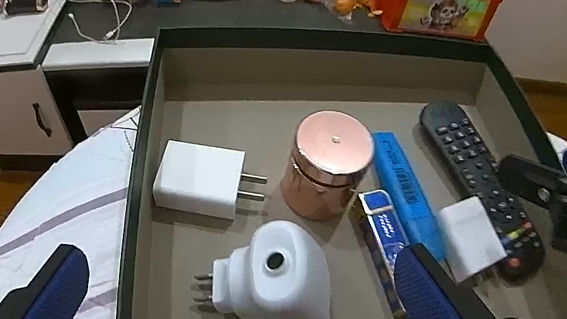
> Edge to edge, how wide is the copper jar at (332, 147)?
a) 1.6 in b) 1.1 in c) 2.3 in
a
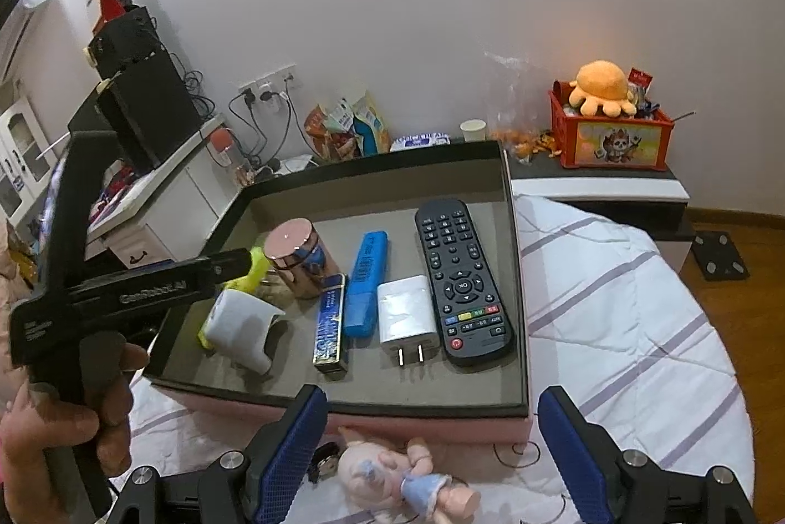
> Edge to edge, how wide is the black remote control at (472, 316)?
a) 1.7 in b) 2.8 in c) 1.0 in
a
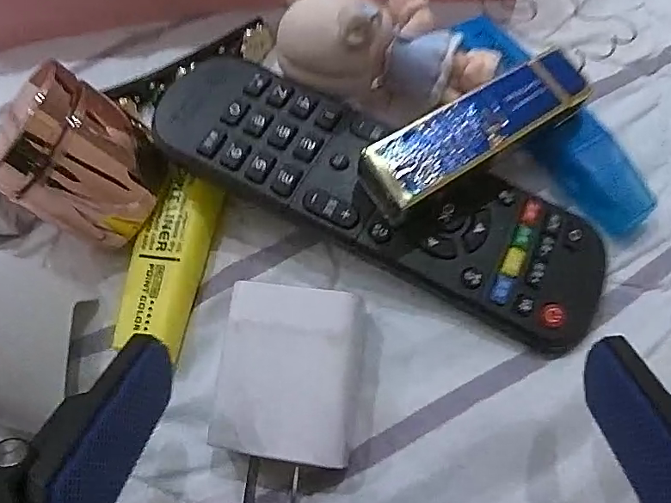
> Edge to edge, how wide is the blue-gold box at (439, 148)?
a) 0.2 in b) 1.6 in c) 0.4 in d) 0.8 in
d
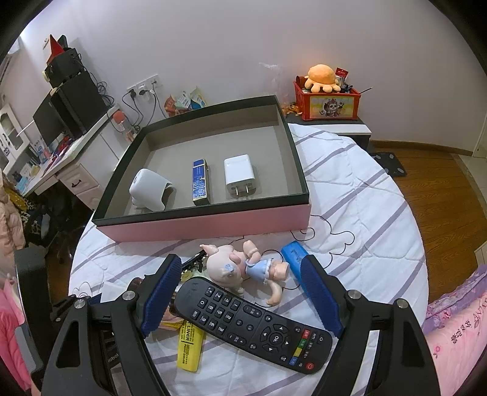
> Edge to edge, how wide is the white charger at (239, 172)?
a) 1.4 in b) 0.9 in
a
